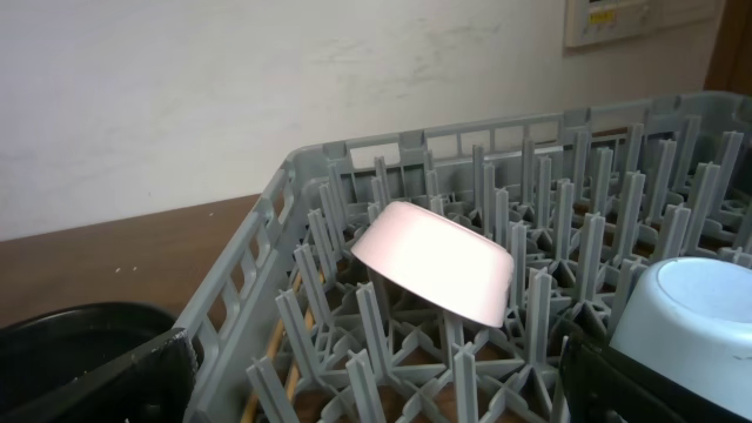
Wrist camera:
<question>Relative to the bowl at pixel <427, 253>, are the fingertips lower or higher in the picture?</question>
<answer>Lower</answer>
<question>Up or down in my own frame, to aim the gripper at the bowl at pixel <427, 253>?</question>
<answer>Down</answer>
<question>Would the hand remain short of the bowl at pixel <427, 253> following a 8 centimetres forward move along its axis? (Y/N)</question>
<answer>Y</answer>
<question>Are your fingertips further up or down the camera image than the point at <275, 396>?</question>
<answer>Up</answer>
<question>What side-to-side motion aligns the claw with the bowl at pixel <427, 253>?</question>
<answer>Right: 3.3 centimetres</answer>
